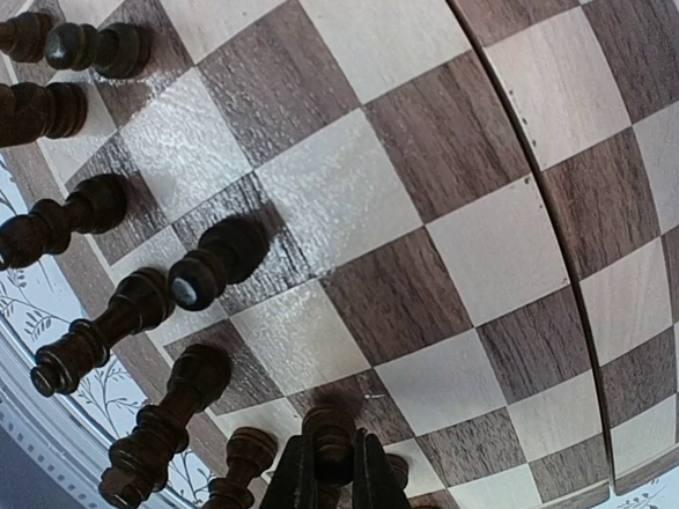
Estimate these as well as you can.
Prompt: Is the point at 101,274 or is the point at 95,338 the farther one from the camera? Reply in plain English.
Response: The point at 101,274 is the farther one.

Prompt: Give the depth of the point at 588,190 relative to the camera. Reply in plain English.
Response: 80mm or so.

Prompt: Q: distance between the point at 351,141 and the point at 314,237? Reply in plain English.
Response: Just about 25mm.

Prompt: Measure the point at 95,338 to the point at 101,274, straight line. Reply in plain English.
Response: Roughly 39mm.

